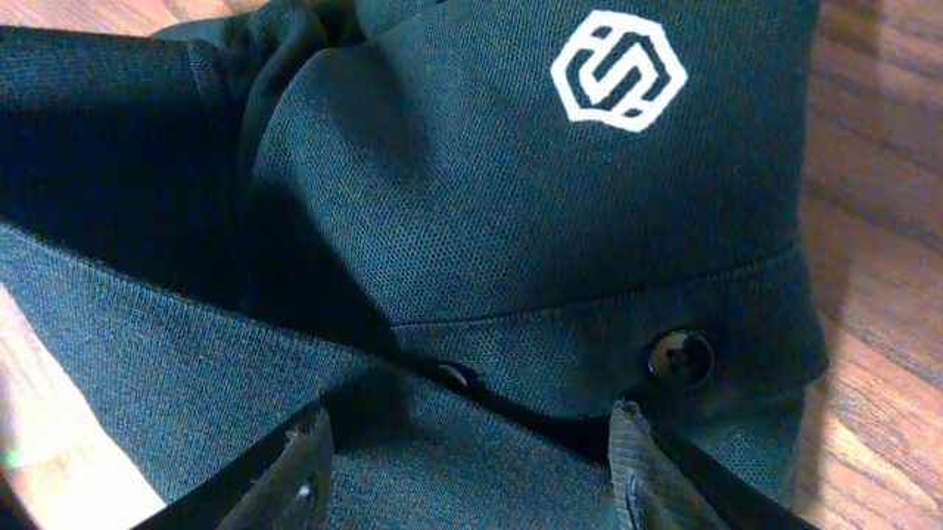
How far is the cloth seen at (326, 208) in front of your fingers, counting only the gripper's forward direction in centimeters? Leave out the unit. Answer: 2.2
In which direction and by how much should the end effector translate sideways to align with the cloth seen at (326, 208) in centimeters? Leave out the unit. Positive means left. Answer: +2.9
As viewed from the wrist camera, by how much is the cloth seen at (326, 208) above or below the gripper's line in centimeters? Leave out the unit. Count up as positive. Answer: +4.0
